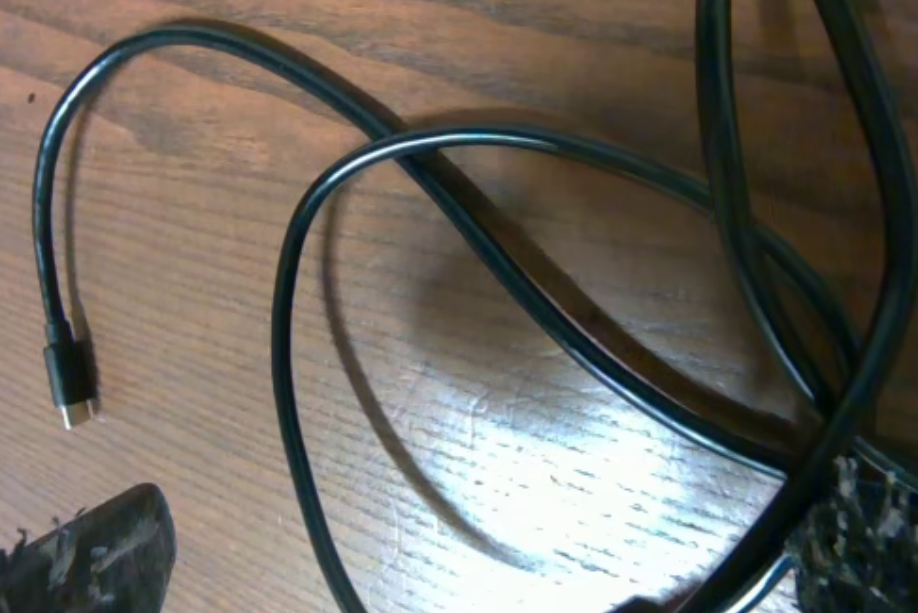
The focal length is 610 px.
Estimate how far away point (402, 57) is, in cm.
12.7
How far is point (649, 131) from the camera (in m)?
0.11
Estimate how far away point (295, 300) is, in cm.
14.8
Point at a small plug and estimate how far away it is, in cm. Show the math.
Pixel: (72, 381)
Opposite edges: (61, 342), (81, 421)
Span in pixels = √((81 - 61)² + (421 - 342)²) = 81 px
Real span ≈ 2.5 cm
Depth = focal length × real span / span in pixels = 610 × 2.5 / 81 = 18.8 cm
